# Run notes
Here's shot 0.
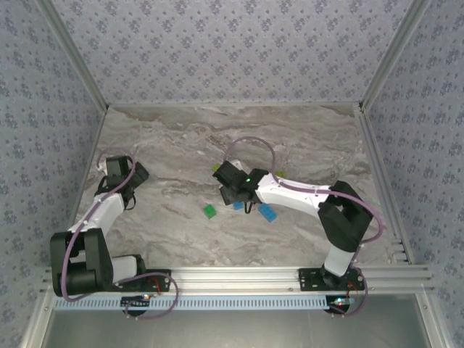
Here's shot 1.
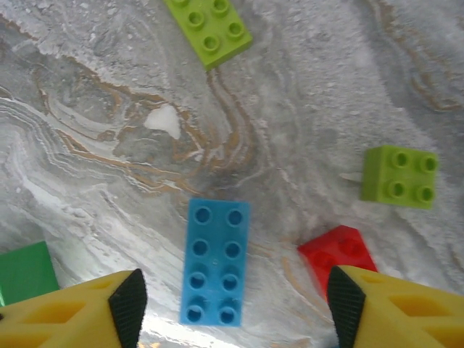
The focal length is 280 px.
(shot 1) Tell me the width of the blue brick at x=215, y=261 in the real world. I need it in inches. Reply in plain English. I'd estimate 1.2 inches.
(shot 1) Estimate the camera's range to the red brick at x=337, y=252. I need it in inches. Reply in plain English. 5.8 inches from the camera.
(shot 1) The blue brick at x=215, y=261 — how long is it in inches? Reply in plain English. Roughly 2.5 inches at its longest.
